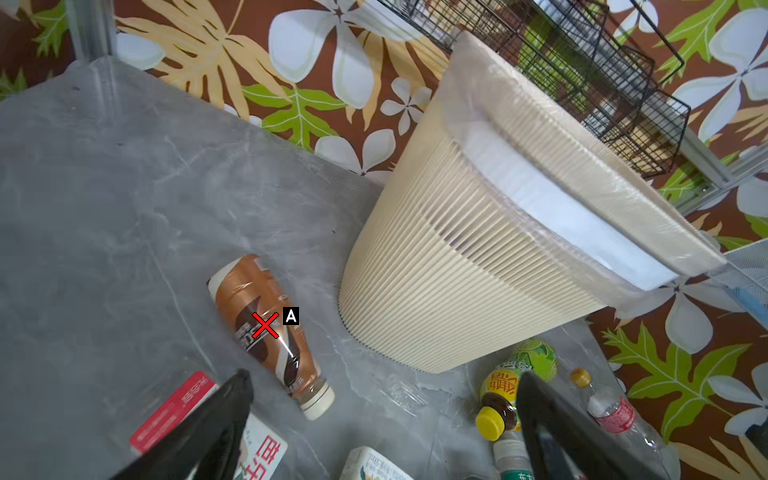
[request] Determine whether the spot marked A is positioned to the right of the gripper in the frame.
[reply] no
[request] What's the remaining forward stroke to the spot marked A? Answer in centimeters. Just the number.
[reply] 12.6
